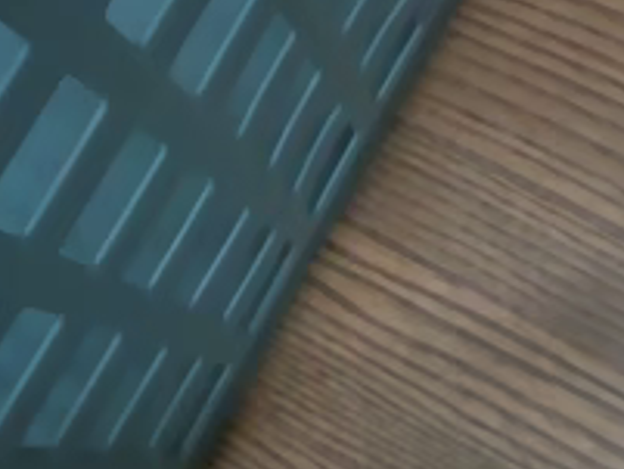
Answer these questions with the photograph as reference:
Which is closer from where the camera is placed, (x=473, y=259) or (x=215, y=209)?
(x=215, y=209)

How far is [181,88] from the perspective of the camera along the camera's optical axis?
0.634 feet

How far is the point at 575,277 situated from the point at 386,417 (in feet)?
0.24

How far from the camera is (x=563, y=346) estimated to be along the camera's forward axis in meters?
0.30

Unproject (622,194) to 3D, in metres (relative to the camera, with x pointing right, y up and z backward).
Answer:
(0.096, 0.013, -0.303)

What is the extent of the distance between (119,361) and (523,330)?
0.427 feet

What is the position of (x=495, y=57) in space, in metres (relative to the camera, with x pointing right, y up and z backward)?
(0.060, 0.058, -0.330)

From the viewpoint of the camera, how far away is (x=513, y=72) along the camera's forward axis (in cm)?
32.6

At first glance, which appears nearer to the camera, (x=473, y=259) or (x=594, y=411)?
(x=594, y=411)

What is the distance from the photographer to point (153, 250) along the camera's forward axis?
0.21m

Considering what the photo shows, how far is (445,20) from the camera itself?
32.9 cm

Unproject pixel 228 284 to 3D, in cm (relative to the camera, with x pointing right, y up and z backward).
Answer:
(-1.9, -1.2, -25.4)

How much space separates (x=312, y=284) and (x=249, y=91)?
0.401ft

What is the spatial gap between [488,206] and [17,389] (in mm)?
167

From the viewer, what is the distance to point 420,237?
322 mm

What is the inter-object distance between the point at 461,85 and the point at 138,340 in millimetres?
153

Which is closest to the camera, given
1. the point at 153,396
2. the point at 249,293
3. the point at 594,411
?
the point at 153,396

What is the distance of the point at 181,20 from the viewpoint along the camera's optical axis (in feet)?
0.60

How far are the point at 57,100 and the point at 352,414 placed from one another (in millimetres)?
173

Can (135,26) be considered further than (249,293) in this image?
No

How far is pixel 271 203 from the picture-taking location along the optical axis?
253 millimetres

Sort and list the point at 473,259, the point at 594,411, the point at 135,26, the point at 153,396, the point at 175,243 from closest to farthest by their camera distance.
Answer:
the point at 135,26, the point at 175,243, the point at 153,396, the point at 594,411, the point at 473,259

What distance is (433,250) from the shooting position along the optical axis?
31.9cm
